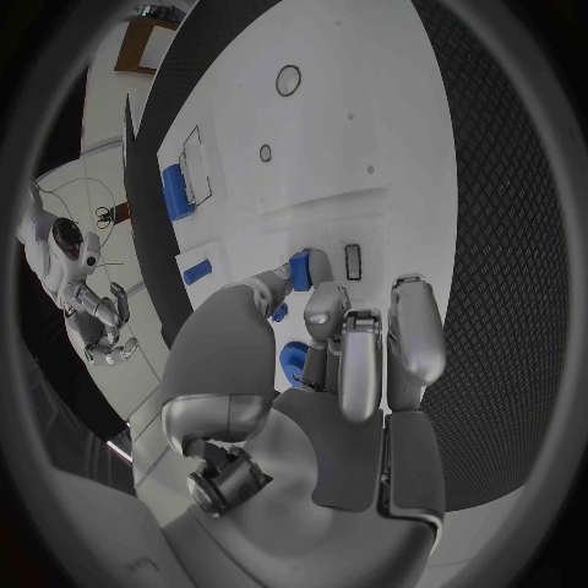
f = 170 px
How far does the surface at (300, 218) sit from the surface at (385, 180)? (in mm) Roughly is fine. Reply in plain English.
The distance is about 68 millimetres.
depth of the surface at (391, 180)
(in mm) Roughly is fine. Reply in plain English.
Roughly 87 millimetres from the viewpoint.
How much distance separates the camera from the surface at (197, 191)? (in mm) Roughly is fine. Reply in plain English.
Its depth is about 154 millimetres.
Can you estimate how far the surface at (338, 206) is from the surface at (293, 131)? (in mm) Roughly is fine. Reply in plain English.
The distance is about 56 millimetres.
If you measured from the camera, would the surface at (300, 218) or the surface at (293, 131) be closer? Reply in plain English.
The surface at (293, 131) is closer.
